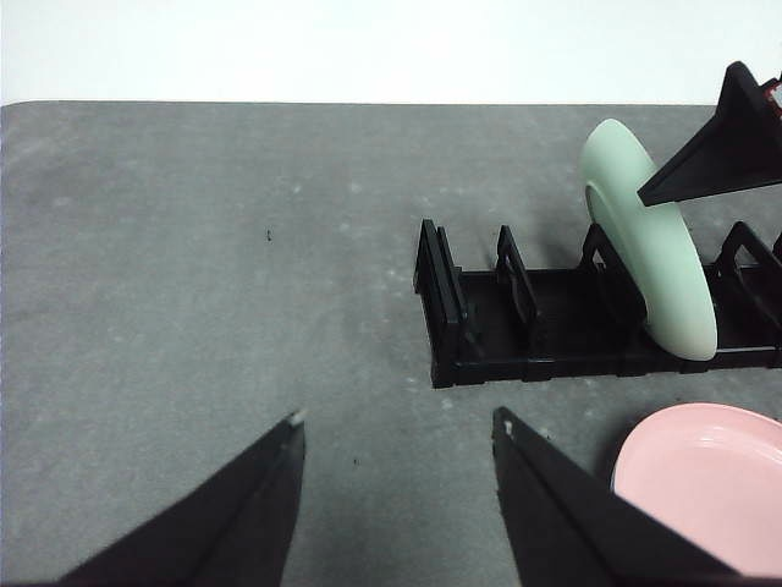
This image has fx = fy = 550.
If I wanted my jaws lined up with the pink plate @ (x=699, y=465), how far would I slide sideways? Answer in a sentence.
I'd say 8.5 inches right.
What forward advance puts the fingertips level with the pink plate @ (x=699, y=465)? Tell me briefly.
Something like 9.1 inches.
